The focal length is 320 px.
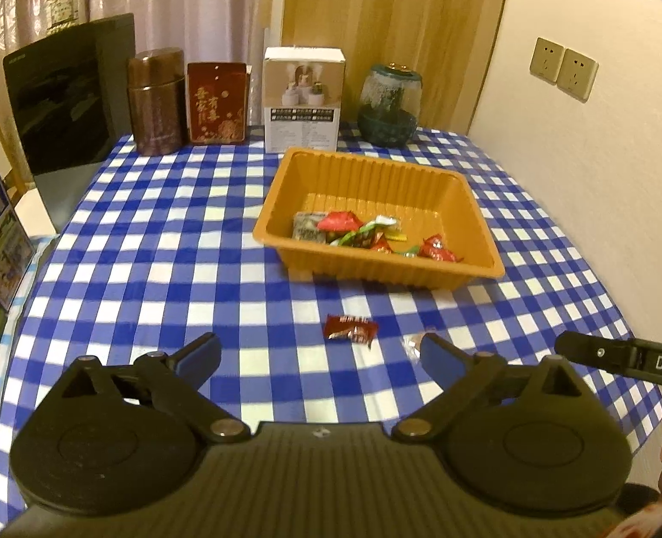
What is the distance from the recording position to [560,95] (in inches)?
17.43

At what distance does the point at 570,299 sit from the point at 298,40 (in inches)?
26.77

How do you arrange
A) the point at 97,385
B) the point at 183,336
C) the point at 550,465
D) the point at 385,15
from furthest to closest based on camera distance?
the point at 385,15 > the point at 183,336 > the point at 97,385 > the point at 550,465

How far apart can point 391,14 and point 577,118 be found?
0.432 m

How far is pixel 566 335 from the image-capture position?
0.179 m

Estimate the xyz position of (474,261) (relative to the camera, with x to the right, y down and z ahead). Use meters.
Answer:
(0.179, -0.009, 0.367)

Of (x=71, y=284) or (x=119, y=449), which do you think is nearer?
(x=119, y=449)

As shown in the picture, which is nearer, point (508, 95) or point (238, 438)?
point (238, 438)

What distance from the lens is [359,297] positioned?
0.356m

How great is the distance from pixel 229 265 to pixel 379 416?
0.776ft

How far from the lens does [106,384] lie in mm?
66

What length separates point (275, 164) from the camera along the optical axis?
1.743 feet

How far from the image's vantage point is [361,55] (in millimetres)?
565

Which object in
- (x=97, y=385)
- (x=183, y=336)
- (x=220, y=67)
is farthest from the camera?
(x=220, y=67)

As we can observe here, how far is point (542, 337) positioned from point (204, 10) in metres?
1.587

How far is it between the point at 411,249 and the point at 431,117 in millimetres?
514

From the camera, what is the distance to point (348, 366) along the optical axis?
29.8cm

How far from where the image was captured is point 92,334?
0.264 metres

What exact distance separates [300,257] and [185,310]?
5.45 inches

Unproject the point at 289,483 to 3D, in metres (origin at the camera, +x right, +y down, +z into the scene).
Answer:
(-0.007, 0.037, 0.046)

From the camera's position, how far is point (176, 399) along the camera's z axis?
0.068 meters

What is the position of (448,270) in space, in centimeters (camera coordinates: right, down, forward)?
(12.1, 0.2, 31.2)

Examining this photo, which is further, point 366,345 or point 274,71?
point 274,71
